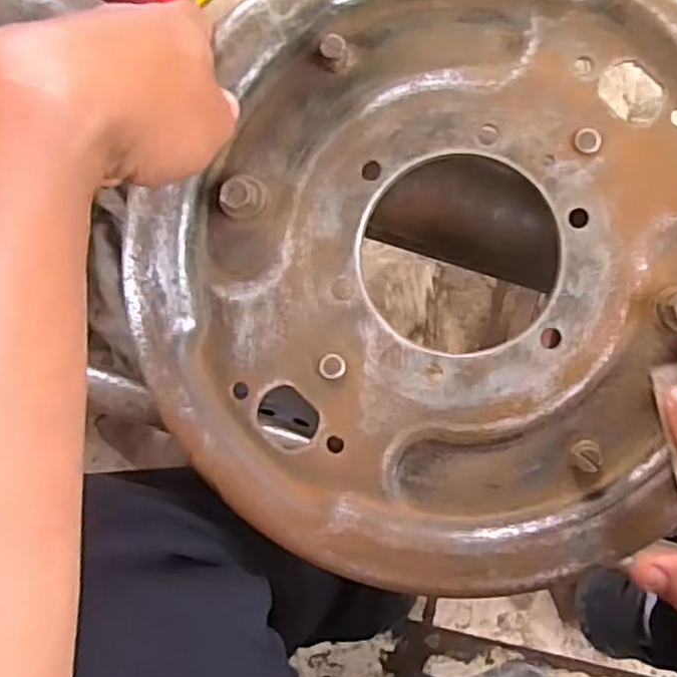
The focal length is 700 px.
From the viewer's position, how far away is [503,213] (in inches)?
13.66

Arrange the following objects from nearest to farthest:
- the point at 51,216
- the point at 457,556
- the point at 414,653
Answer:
1. the point at 51,216
2. the point at 457,556
3. the point at 414,653

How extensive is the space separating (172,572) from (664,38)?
307 millimetres

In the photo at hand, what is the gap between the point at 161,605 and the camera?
0.263 meters

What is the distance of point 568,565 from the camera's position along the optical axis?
0.301 meters

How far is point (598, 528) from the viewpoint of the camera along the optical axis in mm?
297

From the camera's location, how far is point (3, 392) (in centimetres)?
20.0

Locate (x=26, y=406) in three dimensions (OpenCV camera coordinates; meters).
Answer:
(-0.082, 0.018, 0.203)

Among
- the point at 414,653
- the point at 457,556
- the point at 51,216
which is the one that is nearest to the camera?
the point at 51,216

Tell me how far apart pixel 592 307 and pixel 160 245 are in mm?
199

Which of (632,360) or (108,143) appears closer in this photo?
(108,143)

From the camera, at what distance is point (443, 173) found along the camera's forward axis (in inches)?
13.58

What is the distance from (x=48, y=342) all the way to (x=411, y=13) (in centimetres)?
22.9

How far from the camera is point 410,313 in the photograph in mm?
682

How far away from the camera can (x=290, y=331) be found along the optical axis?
1.097 feet

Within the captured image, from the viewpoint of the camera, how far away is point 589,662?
637mm

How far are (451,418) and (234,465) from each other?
101mm

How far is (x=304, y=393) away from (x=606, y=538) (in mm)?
150

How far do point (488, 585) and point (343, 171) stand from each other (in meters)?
0.200

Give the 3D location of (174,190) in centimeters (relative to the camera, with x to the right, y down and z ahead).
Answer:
(-7.3, -6.8, 33.1)

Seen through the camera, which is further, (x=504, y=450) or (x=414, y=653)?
(x=414, y=653)

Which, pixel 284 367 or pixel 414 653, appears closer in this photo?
pixel 284 367

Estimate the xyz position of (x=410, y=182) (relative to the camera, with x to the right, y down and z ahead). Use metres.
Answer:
(0.037, -0.079, 0.350)
